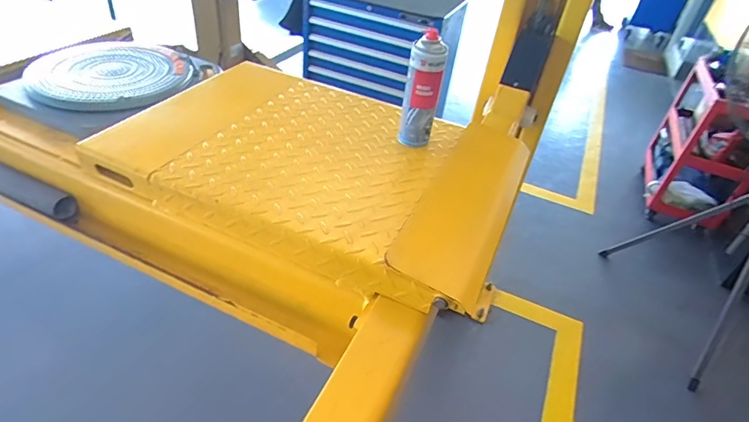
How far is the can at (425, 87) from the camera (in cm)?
84.7
